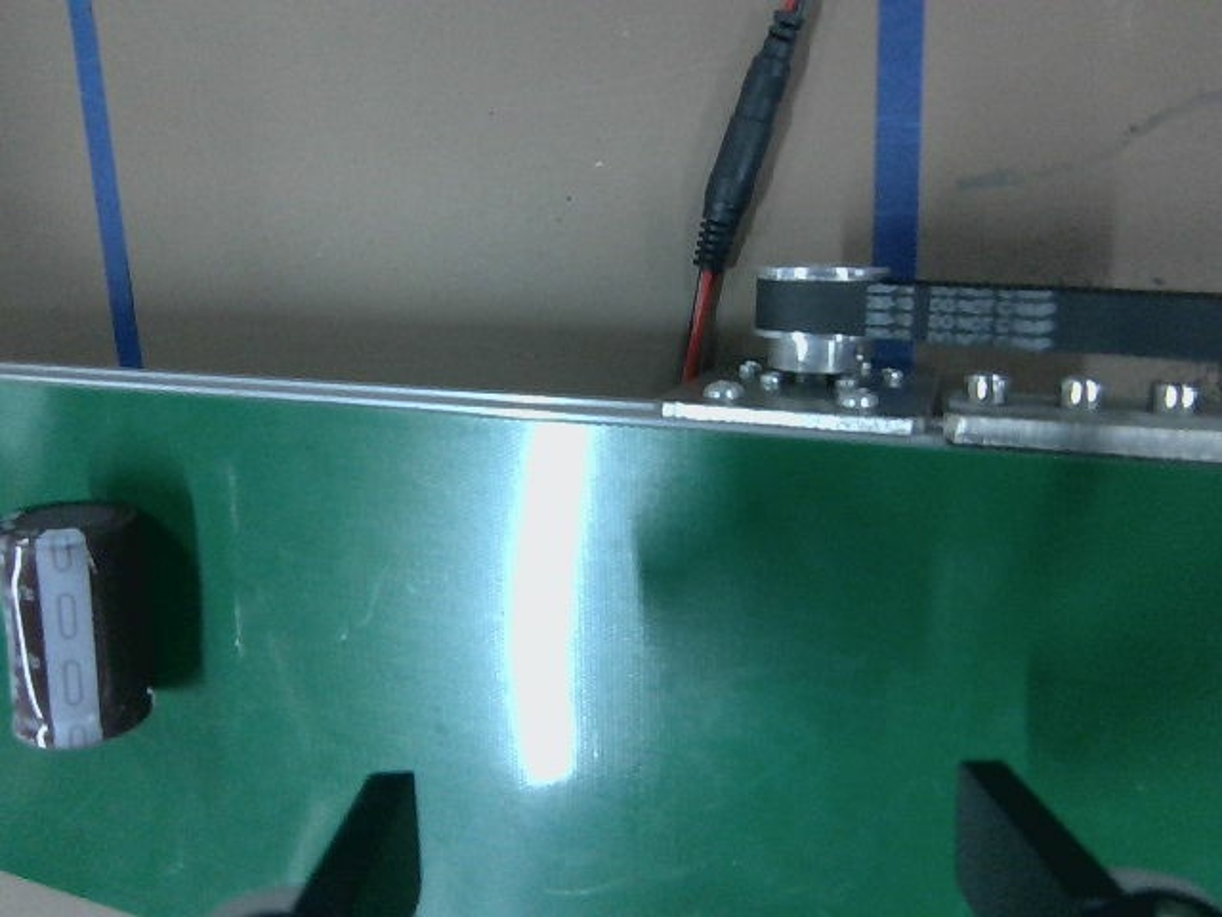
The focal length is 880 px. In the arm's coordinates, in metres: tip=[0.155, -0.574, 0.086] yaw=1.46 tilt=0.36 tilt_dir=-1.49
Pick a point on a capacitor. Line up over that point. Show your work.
Capacitor: pixel (73, 572)
Spot straight below the gripper: (708, 737)
Offset right in the image ≈ -0.140 m
Offset up in the image ≈ 0.030 m
Image right, in the arm's axes = (cos(yaw), sin(yaw)) = (cos(1.46), sin(1.46)) = (0.111, 0.994)
Image up, in the arm's axes = (-sin(yaw), cos(yaw)) = (-0.994, 0.111)
Move = offset right × image right + offset up × image up = -0.140 × (0.111, 0.994) + 0.030 × (-0.994, 0.111) = (-0.045, -0.136) m
New position = tip + move = (0.155, -0.574) + (-0.045, -0.136) = (0.110, -0.710) m
Distance to move = √((-0.045)² + (-0.136)²) = 0.143 m
Lined up before moving (within 0.02 m)? 0.143 ≥ 0.02, so no
